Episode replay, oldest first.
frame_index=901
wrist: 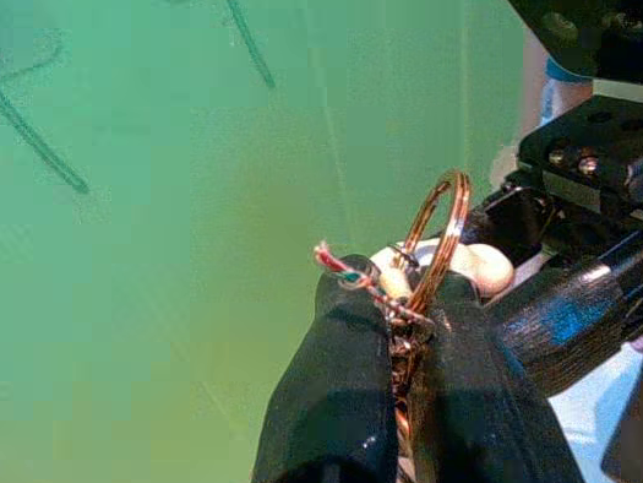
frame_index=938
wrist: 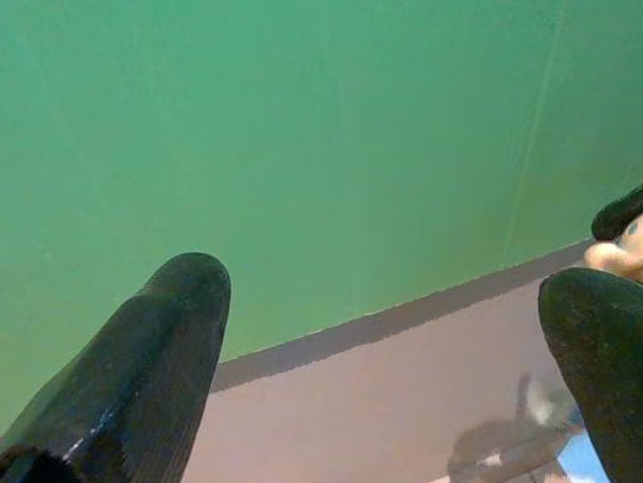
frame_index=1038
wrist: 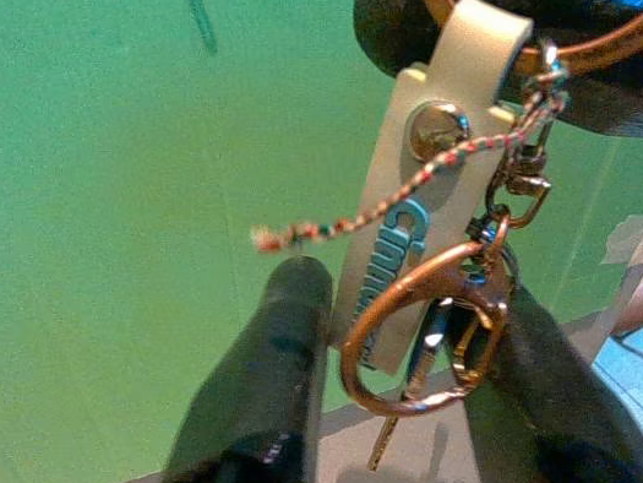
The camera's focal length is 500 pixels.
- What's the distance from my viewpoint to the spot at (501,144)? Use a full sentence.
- By my estimate, the spot at (501,144) is 2.6 inches from the camera.
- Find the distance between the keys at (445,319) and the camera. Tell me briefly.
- The scene depth at the keys at (445,319) is 2.9 inches.
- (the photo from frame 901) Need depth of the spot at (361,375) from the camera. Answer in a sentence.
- The distance between the camera and the spot at (361,375) comes out to 2.7 inches.
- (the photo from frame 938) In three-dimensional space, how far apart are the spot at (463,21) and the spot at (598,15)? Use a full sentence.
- The vector from the spot at (463,21) to the spot at (598,15) has a length of 3.4 inches.
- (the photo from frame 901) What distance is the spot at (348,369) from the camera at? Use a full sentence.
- Relative to the camera, the spot at (348,369) sits at a depth of 2.7 inches.
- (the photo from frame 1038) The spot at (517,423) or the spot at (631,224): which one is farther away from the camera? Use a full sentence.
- Between the spot at (517,423) and the spot at (631,224), the one lying at greater depth is the spot at (631,224).
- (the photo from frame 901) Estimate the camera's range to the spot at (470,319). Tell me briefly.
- The spot at (470,319) is at a depth of 3.0 inches.
